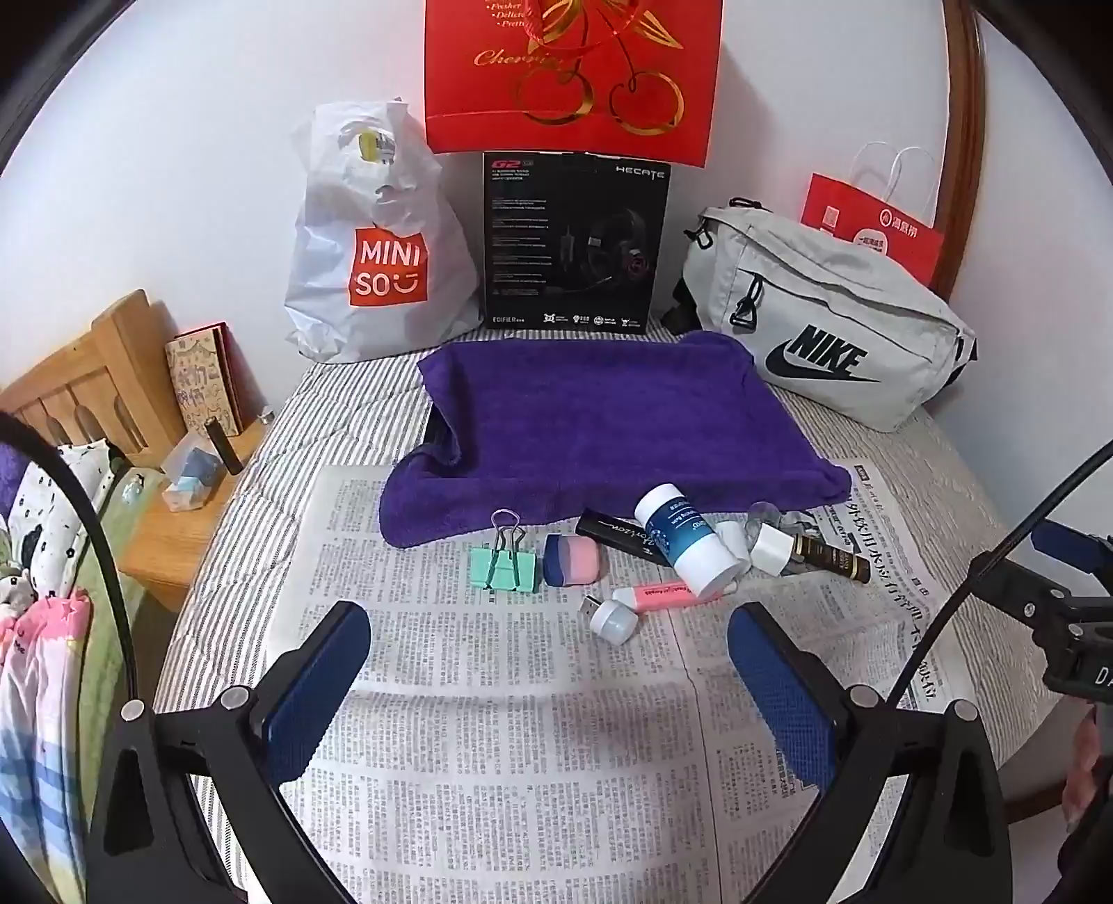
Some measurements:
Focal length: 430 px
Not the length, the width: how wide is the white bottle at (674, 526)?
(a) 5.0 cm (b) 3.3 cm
b
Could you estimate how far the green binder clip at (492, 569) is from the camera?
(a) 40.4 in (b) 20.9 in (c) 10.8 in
c
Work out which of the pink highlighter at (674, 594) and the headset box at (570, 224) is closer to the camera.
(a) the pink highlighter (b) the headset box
a
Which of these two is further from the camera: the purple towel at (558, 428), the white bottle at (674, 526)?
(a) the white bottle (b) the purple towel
b
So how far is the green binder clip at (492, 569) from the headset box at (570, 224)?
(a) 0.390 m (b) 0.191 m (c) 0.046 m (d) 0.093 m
a
